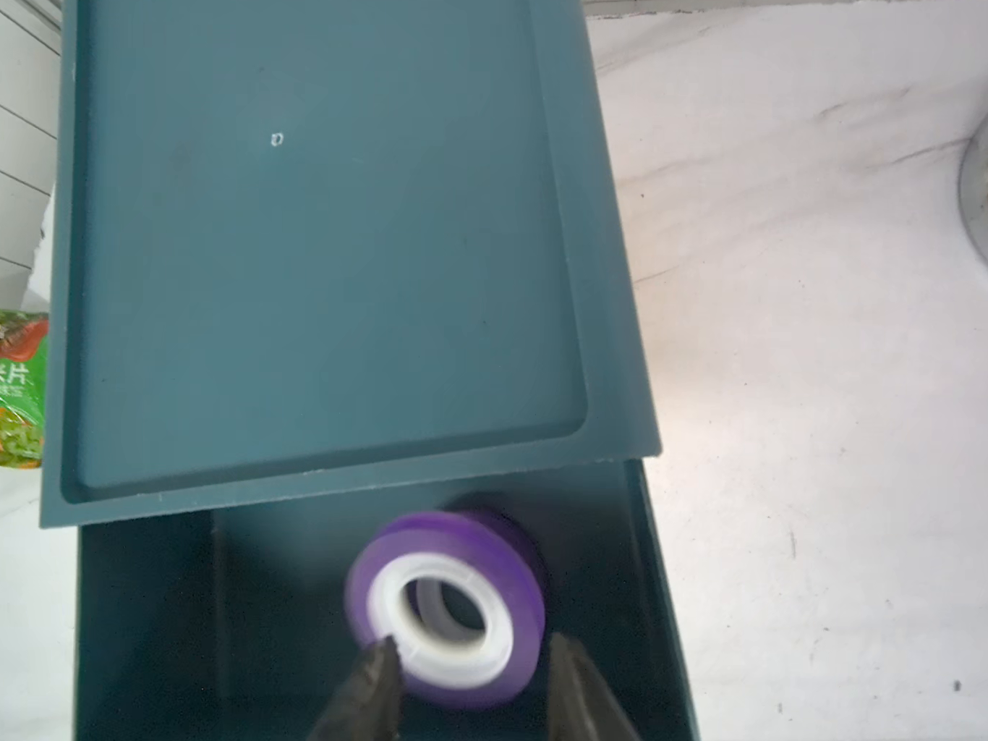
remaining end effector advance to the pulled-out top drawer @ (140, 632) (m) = 0.062
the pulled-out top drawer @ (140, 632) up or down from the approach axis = down
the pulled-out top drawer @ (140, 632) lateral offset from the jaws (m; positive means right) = -0.126
